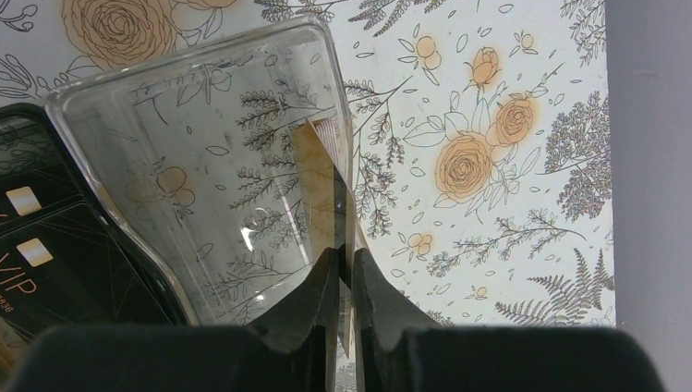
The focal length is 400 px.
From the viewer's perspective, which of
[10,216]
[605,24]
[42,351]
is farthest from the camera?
[605,24]

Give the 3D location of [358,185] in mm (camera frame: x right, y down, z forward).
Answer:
(7, -6, 215)

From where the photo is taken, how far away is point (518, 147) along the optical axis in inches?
9.54

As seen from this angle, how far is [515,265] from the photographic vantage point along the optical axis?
0.273m

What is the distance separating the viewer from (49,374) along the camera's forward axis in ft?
0.102

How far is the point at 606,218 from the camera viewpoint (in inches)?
11.42

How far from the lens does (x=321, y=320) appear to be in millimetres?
80

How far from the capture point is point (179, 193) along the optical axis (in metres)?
0.184

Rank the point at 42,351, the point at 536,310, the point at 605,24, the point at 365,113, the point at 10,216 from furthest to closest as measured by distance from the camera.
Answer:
1. the point at 536,310
2. the point at 605,24
3. the point at 365,113
4. the point at 10,216
5. the point at 42,351

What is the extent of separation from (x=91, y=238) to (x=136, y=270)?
24 mm

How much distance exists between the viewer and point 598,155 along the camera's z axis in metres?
0.267

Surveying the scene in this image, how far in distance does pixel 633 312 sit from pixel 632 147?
153 millimetres

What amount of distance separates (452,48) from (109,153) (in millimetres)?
170

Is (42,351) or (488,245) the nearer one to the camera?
(42,351)

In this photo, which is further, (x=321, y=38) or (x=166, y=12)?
(x=321, y=38)

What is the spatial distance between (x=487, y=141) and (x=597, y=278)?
169mm

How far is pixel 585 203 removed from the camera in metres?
0.278

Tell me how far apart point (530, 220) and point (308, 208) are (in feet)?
0.506

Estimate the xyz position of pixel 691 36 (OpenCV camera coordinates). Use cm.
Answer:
(21.5, -9.9, 24.8)

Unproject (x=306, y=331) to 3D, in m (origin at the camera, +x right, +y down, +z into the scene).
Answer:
(-0.007, 0.025, 0.072)

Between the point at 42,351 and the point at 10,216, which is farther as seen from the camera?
the point at 10,216

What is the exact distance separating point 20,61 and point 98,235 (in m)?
0.072

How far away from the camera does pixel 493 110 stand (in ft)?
0.749
